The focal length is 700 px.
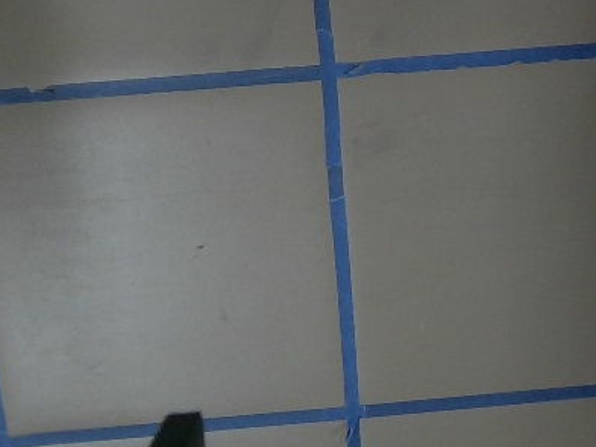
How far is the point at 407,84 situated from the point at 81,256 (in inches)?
9.66

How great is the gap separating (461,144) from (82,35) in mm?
253

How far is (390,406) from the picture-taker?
50.5cm

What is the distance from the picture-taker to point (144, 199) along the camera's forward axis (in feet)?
1.559

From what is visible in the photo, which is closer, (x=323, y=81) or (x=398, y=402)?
(x=323, y=81)

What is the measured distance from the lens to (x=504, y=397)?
1.636 ft

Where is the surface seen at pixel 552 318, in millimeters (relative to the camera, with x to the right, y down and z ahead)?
(178, 67, 482)

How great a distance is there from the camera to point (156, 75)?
45.4 cm

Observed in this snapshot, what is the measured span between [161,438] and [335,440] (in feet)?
1.290

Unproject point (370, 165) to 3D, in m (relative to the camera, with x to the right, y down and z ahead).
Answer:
(0.048, -0.038, 0.461)

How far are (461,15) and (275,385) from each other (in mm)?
283

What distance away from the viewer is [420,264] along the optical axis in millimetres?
477

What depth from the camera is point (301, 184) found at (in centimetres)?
46.7

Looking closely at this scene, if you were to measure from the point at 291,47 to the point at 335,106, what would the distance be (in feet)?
0.155

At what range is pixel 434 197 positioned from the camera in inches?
18.28

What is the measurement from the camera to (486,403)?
0.501 metres

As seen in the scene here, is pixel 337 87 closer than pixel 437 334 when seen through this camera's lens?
Yes

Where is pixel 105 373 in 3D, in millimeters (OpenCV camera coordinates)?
(-132, 103, 509)

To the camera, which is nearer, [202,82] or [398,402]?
[202,82]

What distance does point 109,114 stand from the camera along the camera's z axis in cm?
46.2

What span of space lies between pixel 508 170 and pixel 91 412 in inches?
13.14

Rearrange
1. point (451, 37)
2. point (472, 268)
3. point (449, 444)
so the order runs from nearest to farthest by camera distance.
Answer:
point (451, 37) → point (472, 268) → point (449, 444)

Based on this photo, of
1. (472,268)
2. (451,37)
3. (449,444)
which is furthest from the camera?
(449,444)
